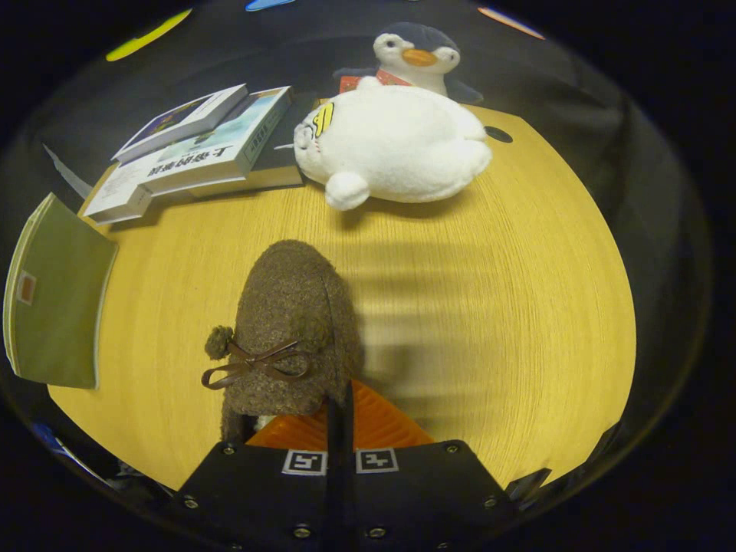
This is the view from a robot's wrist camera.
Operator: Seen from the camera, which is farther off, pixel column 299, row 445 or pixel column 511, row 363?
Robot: pixel column 511, row 363
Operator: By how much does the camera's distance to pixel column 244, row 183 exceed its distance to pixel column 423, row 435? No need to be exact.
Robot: 18 cm
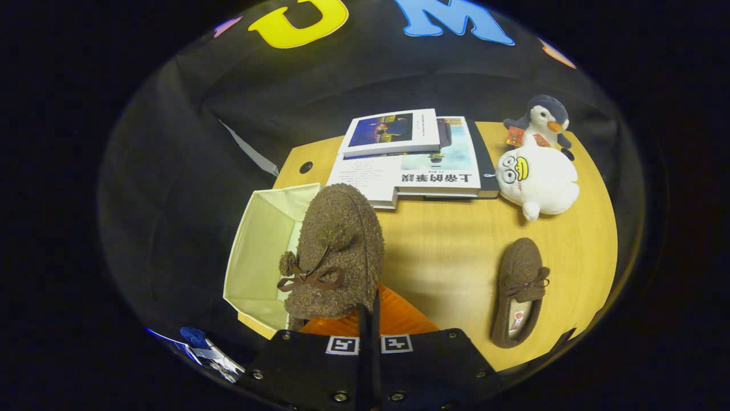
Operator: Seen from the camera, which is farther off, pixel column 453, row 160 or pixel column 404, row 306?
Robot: pixel column 453, row 160
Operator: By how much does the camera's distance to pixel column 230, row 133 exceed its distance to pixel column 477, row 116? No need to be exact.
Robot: 22 cm
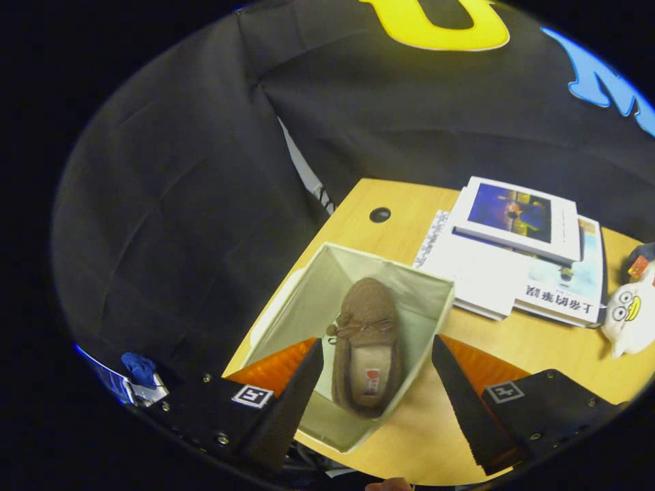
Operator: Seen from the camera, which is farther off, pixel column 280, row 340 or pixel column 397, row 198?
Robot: pixel column 397, row 198
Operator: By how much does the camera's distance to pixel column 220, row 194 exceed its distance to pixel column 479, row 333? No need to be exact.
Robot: 45 cm
